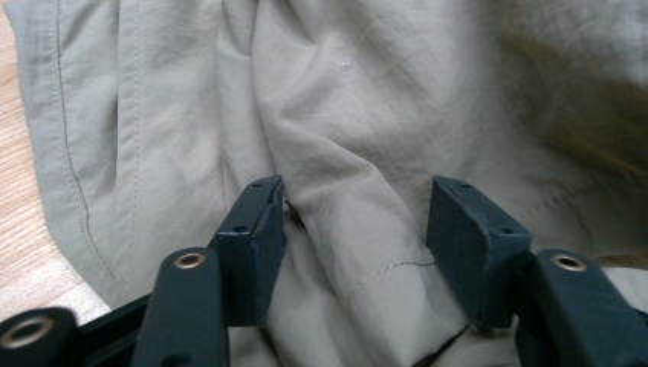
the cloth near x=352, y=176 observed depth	10 centimeters.
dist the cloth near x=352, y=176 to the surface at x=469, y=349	5 centimeters.
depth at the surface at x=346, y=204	9 centimeters.
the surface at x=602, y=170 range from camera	9 centimeters.
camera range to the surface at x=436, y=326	8 centimeters.
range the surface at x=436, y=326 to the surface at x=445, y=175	5 centimeters.
